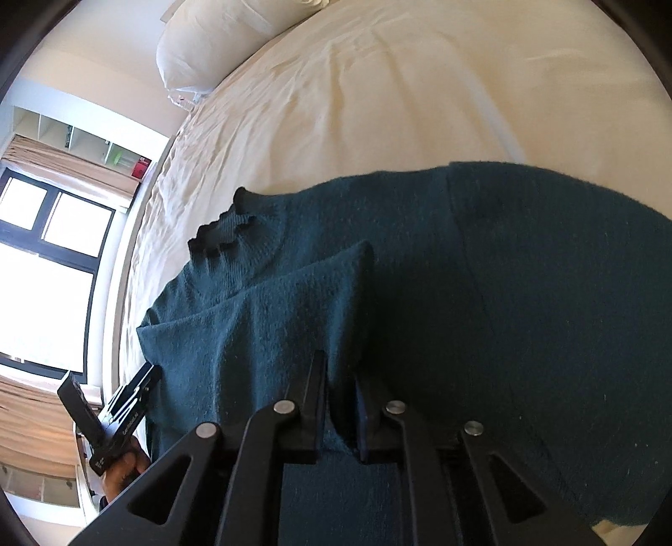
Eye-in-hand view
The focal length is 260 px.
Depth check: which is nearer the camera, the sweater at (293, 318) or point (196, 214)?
Should be the sweater at (293, 318).

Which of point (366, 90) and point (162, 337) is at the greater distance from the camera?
Probably point (162, 337).

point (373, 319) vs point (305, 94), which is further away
Point (305, 94), I'd say.

